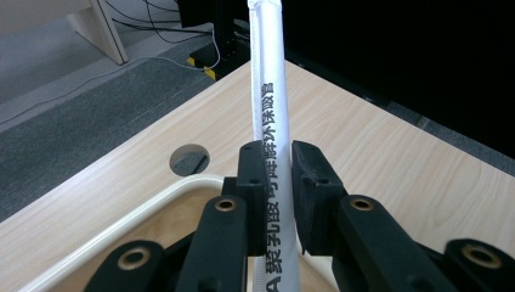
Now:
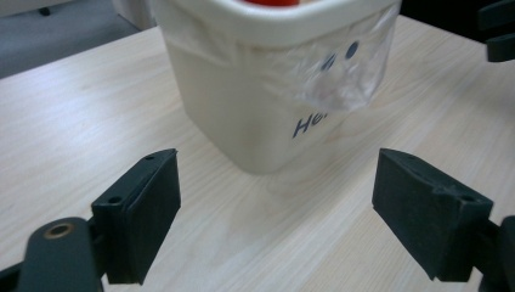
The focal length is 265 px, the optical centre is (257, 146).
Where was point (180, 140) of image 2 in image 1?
out of view
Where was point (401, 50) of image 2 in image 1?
[404, 196]
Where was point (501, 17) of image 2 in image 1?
out of view
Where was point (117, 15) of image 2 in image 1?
[74, 32]
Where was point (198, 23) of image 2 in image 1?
out of view
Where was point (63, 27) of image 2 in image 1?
[12, 51]
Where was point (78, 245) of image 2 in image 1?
on the gripper
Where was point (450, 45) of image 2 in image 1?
[463, 179]
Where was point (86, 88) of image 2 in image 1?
out of view
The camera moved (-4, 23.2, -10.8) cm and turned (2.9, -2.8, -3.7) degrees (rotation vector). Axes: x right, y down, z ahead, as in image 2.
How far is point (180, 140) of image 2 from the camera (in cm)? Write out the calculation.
Match in image 1: out of view, so can't triangulate
Depth ≈ 27.0 cm
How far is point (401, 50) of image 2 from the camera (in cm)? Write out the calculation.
Match in image 1: (404, 196)
Lens distortion: small
Corrected for the turn = (404, 196) rotated by (-2.9, 2.8, 3.7) degrees = (419, 222)
Disparity in y = 222 - 50 = 172 px
Pixels from centre = 222 - 146 = 76 px
Depth = (focal length × move down - pixels from centre × move ahead) / disparity = (265 × 23.2 - 76 × (-10.8)) / 172 = (6148 - (-820.8)) / 172 = 6968.8 / 172 = 40.5 cm
